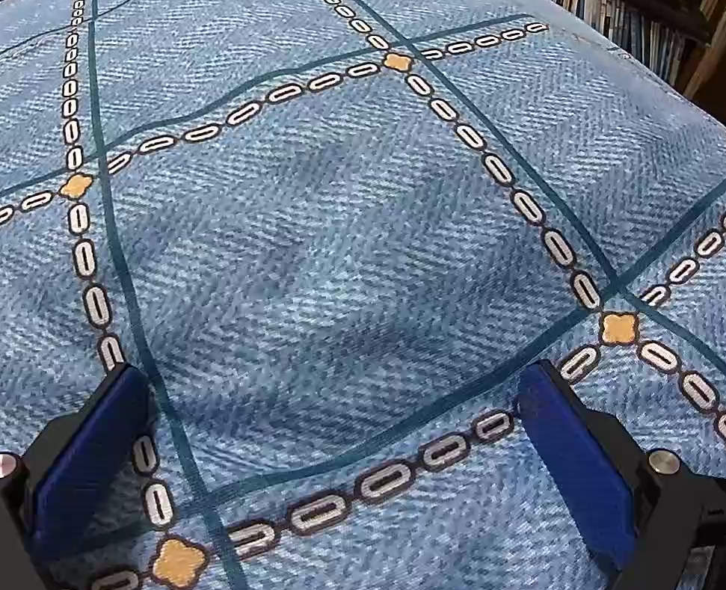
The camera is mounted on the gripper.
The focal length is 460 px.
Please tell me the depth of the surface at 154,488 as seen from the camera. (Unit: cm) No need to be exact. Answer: 9 cm.
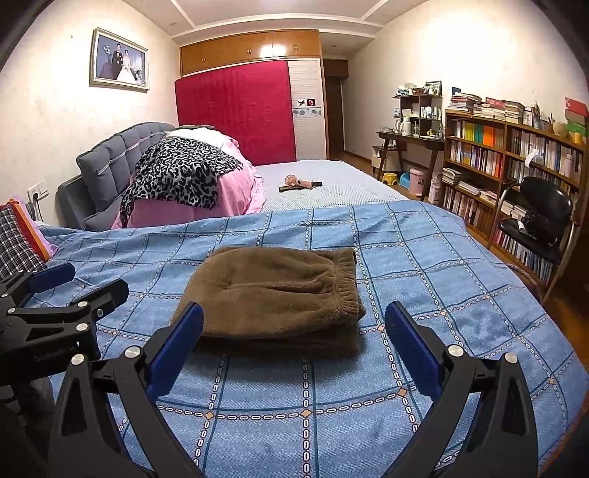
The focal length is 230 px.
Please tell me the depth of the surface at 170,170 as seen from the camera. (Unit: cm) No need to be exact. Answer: 101 cm.
